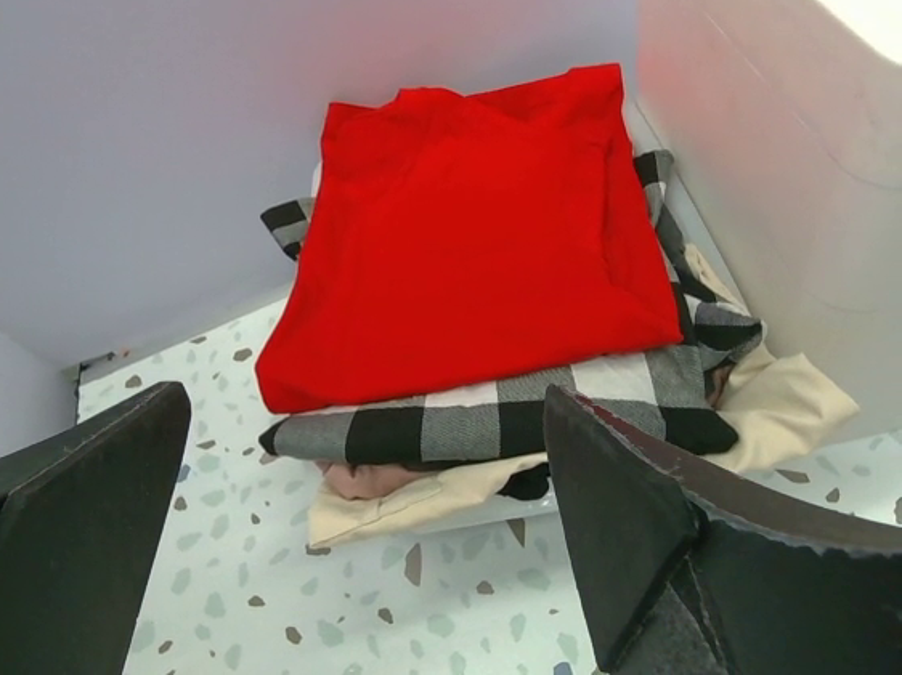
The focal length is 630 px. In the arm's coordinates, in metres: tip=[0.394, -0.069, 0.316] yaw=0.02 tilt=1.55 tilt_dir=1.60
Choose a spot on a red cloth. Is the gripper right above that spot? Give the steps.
Red cloth: at (482, 249)
Where the gripper would land: (537, 651)
Offset right in the image ≈ 0.012 m (measured in the arm's xy plane; from this camera angle, the point appears left of the landing spot)
Offset up in the image ≈ 0.211 m
Image right, in the arm's axes = (cos(yaw), sin(yaw)) = (cos(0.02), sin(0.02)) = (1.000, 0.020)
Image up, in the arm's axes = (-sin(yaw), cos(yaw)) = (-0.020, 1.000)
Move = offset right × image right + offset up × image up = 0.012 × (1.000, 0.020) + 0.211 × (-0.020, 1.000) = (0.008, 0.211) m
Goal = tip + move = (0.394, -0.069) + (0.008, 0.211) = (0.402, 0.142) m
Distance to move = √(0.008² + 0.211²) = 0.211 m
Lined up (within 0.02 m)? 0.211 ≥ 0.02, so no
